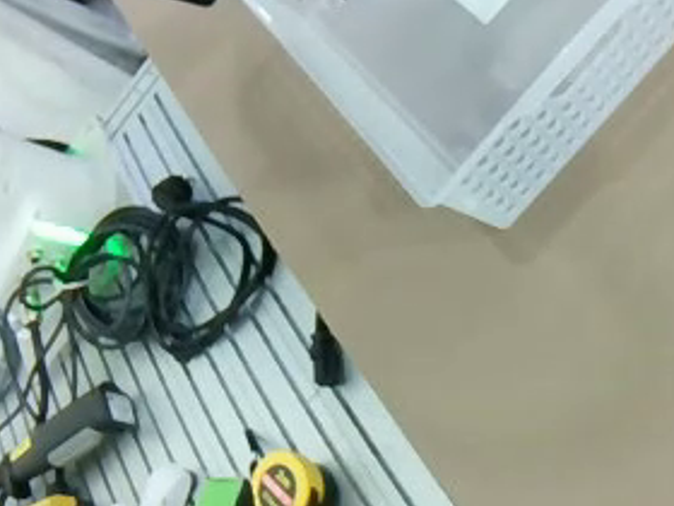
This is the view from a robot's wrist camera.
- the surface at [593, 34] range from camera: 38.4cm
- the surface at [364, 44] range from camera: 58.6cm
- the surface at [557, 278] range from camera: 44.0cm
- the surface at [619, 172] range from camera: 43.4cm
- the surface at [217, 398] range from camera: 77.9cm
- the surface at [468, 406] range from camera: 45.3cm
